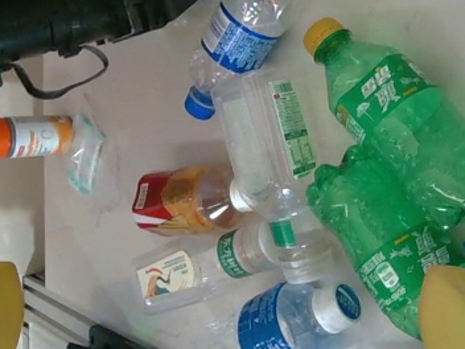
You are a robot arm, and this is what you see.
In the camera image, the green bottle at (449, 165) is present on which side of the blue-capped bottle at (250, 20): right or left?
Right

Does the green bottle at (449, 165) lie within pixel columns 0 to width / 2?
No

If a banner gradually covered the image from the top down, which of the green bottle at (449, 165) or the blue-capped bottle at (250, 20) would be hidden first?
The blue-capped bottle

